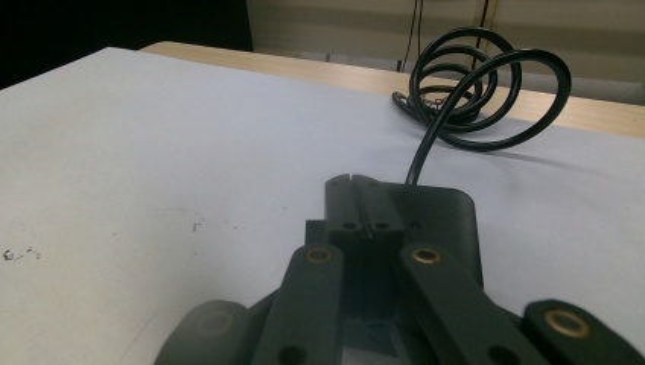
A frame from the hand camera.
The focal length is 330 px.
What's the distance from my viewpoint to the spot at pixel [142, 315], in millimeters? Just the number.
183
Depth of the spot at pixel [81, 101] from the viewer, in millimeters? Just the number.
415
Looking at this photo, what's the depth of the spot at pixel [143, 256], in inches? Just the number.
8
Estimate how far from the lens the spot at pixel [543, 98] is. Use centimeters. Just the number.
35
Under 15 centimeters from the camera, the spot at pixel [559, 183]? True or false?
False
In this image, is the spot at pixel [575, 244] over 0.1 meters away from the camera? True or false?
True
